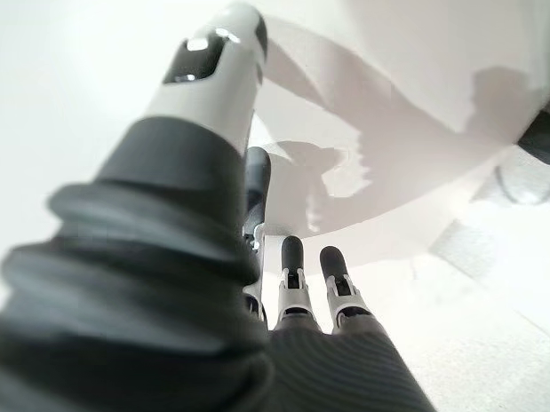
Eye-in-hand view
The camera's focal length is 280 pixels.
> How far off is point column 420, row 303 from whoever took this picture (millimetres)? Answer in JSON.
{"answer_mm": 644}
> Work out which of point column 514, row 51 and point column 464, row 382 is closer to the camera. Answer in JSON.
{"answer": "point column 514, row 51"}
> Which one is more distant from the lens: point column 412, row 341 or point column 515, row 364? Answer in JSON.
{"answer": "point column 412, row 341"}
